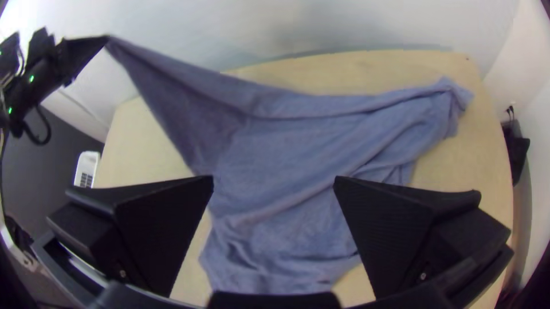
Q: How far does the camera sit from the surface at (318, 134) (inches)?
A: Approx. 12.1 in.
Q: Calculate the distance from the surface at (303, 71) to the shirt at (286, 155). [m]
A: Approx. 0.185 m.
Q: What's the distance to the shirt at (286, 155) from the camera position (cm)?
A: Approx. 31.3 cm.
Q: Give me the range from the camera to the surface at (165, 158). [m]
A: Approx. 0.416 m.
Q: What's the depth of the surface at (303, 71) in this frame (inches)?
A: Approx. 15.5 in.
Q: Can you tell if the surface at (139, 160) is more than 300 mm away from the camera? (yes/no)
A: Yes.
